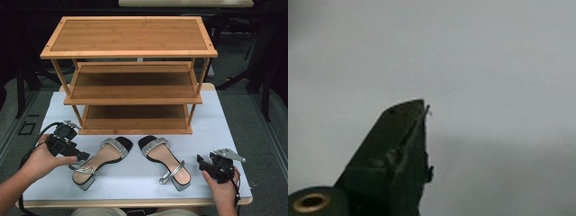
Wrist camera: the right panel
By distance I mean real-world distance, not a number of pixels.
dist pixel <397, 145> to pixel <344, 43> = 0.12 m
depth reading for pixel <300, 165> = 0.15 m
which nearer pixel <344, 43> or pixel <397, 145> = pixel <397, 145>
